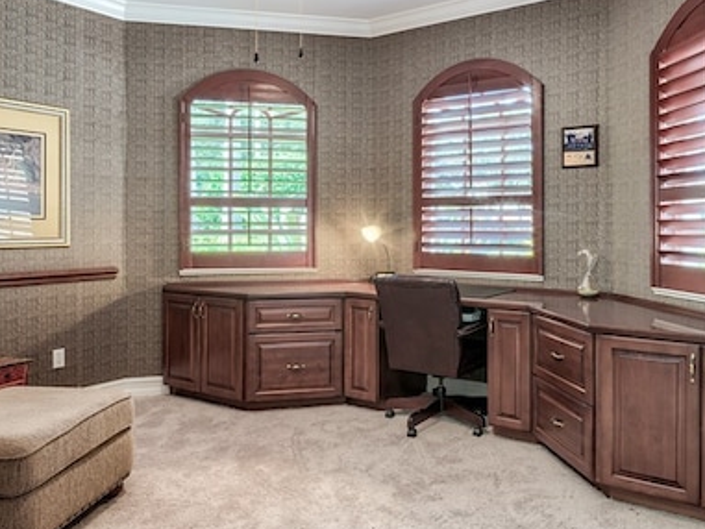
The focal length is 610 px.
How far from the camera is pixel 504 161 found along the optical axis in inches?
161

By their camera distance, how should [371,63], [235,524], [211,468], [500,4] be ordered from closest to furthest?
[235,524] → [211,468] → [500,4] → [371,63]

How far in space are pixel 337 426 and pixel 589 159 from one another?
2.26m

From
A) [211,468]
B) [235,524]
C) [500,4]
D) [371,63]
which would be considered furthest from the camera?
[371,63]

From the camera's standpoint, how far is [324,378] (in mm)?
4226

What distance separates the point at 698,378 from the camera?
2.43 m

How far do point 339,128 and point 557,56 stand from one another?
1.73 meters

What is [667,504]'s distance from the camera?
102 inches

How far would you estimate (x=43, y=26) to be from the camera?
13.4ft

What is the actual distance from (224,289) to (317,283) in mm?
674

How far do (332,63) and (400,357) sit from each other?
7.89ft

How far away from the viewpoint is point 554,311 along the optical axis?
317 cm

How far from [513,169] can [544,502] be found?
7.09ft

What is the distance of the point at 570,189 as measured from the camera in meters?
3.81

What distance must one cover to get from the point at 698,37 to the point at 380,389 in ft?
9.03

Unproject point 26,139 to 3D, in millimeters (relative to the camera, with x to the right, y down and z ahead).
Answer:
(-2071, -809, 4063)

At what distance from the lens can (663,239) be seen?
3.12 m

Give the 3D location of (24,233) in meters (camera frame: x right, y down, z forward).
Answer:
(-2.08, -0.21, 4.09)

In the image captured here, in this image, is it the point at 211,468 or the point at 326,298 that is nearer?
the point at 211,468

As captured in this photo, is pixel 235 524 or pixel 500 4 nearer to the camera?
pixel 235 524

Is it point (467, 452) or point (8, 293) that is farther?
point (8, 293)

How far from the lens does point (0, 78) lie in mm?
3936

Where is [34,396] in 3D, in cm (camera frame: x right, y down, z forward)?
(-137, 57, 282)
